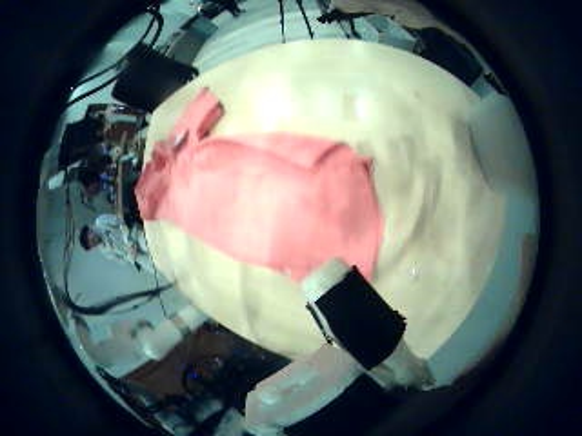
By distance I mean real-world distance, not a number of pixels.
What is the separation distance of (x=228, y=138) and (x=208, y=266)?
0.957ft

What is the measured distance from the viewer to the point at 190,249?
320 millimetres

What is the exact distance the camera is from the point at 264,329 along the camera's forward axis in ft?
0.895

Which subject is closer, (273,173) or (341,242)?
(341,242)

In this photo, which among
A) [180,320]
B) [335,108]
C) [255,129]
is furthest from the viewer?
[180,320]

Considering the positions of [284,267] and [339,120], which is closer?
[339,120]

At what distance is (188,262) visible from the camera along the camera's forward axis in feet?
1.109

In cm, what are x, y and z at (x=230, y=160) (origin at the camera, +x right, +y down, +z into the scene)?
(-9.7, -9.2, 21.7)

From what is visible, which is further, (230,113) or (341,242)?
(230,113)

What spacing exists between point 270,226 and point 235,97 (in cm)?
25.9

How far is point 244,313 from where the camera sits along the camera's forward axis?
0.285 metres

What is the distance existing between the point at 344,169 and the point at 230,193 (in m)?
0.186

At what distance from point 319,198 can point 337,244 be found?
0.067m

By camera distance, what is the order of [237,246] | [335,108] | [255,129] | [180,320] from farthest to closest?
[180,320] > [237,246] > [255,129] > [335,108]

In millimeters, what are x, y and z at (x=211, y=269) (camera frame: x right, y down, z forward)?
(-184, 136, 297)

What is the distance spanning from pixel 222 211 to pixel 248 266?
0.114m

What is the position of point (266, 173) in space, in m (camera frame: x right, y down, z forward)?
(-0.031, -0.062, 0.202)

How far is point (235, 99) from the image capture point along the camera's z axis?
0.206 meters

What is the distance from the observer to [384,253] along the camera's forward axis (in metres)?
0.162

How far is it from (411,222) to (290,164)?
0.189 m

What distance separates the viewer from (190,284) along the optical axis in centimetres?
36.3

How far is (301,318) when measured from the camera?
0.228 metres

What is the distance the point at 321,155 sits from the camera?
0.138 m
